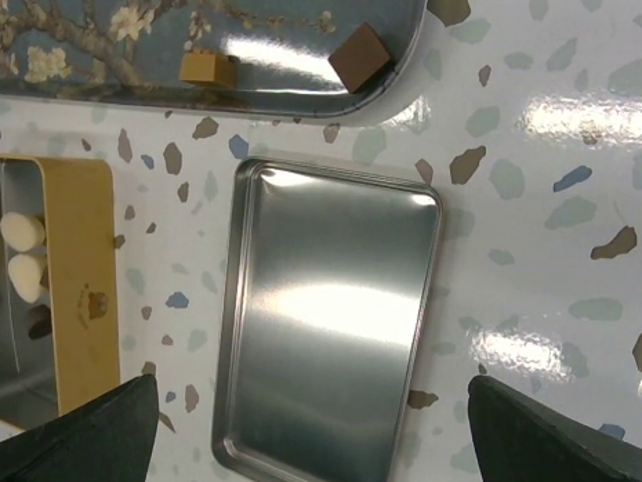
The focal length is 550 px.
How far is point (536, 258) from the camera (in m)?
0.246
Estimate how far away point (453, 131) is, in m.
0.251
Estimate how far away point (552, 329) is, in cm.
24.9
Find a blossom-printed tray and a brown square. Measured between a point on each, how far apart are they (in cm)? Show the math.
Blossom-printed tray: pixel (90, 42), depth ~ 33.4 cm
Brown square: pixel (363, 55), depth ~ 24.1 cm
Gap across the image ~ 17.1 cm
Depth gap = 33.4 - 24.1 = 9.3 cm
Straight-line distance = sqrt(gap across the image**2 + depth gap**2) = sqrt(17.1**2 + 9.3**2) = 19.5 cm
